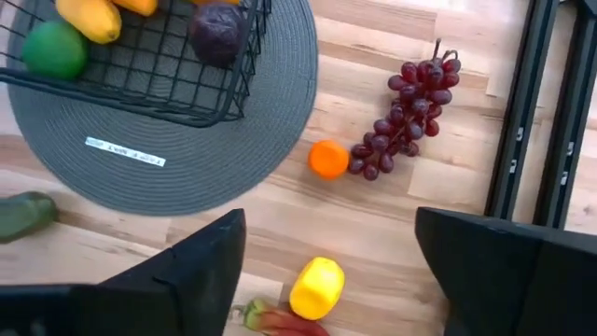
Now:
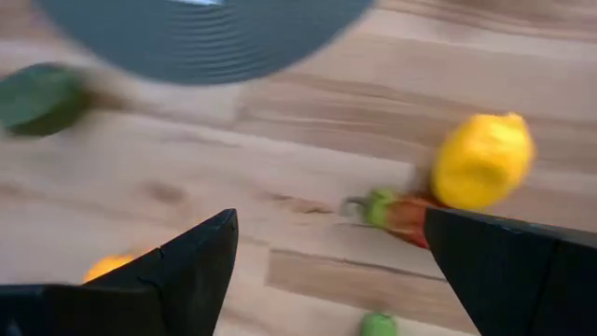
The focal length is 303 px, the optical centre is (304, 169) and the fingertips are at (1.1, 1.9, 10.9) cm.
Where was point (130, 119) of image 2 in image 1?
[84, 233]
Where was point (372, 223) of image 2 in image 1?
[248, 326]
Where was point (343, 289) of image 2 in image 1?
out of view
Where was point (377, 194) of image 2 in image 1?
[253, 305]
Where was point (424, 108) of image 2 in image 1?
[293, 247]
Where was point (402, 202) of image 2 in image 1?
[268, 311]
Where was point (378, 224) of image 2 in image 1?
[251, 327]
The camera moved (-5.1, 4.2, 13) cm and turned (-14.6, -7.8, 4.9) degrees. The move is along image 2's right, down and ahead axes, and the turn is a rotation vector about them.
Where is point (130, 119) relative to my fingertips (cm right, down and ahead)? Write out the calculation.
Match in image 1: (84, 233)
Lens distortion: small
Without the rotation = (84, 233) rotated by (14.6, 7.8, -4.9) degrees = (149, 168)
Shift in y = 168 − 119 = 49 px
Pixels from centre = 168 − 169 = -1 px
Depth = (focal length × move down − pixels from centre × move ahead) ÷ shift = (303 × 4.2 − (-1) × 13) ÷ 49 = (1272.6 − (-13)) ÷ 49 = 1285.6 ÷ 49 = 26.2 cm
Right of the camera ≈ -15.3 cm
Down from the camera ≈ -4.3 cm
Offset = (right, down, depth) − fingertips = (-15.3, -4.3, 26.2) − (1.1, 1.9, 10.9) = (-16.4, -6.2, 15.3) cm
Would the fingertips close on that exact spot? no
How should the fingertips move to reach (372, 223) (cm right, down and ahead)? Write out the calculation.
Match in image 1: (248, 326)
Lens distortion: small
Without the rotation = (248, 326) rotated by (14.6, 7.8, -4.9) degrees = (302, 239)
Shift in x = 302 − 372 = -70 px
Pixels from centre = 302 − 304 = -2 px
Depth = (focal length × move right − pixels from centre × move ahead) ÷ shift = (303 × (-5.1) − (-2) × 13) ÷ (-70) = (-1545.3 − (-26)) ÷ (-70) = -1519.3 ÷ (-70) = 21.7 cm
Right of the camera = (x − centre x) × depth ÷ focal length = (372 − 304) × 21.7 ÷ 303 = 4.9 cm
Down from the camera = (y − centre y) × depth ÷ focal length = (223 − 169) × 21.7 ÷ 303 = 3.9 cm
Offset = (right, down, depth) − fingertips = (4.9, 3.9, 21.7) − (1.1, 1.9, 10.9) = (3.8, 2.0, 10.8) cm
Would the fingertips close on that exact spot? no
